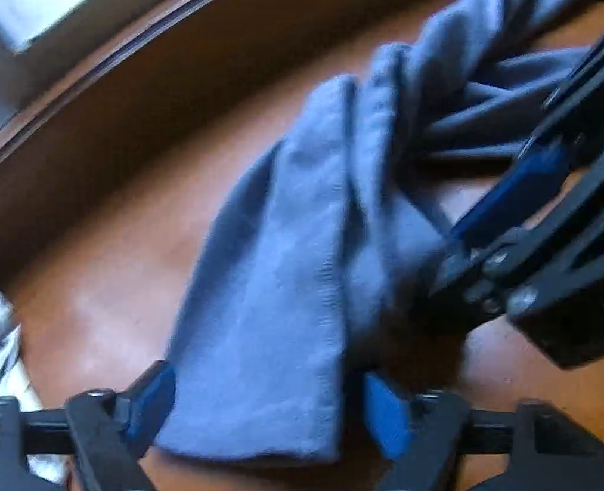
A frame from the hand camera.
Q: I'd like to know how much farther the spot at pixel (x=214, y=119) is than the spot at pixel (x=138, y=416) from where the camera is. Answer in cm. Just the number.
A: 24.8
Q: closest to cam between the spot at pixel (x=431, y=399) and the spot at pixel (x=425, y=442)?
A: spot at pixel (x=425, y=442)
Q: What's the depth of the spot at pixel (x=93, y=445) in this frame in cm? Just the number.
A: 7.2
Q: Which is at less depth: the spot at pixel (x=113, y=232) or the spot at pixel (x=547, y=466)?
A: spot at pixel (x=547, y=466)
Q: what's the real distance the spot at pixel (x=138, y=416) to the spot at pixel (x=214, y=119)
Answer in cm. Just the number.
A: 29.0
